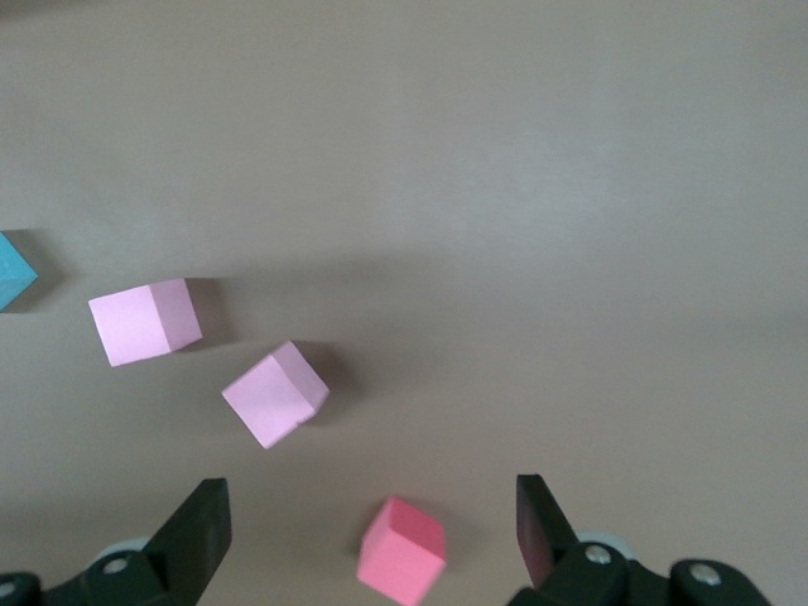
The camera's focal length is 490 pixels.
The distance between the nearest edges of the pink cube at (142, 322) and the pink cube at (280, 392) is 0.056 meters.
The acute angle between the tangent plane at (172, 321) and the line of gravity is 0°.
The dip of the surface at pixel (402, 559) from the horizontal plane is 1°.
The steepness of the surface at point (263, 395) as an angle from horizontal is 2°.
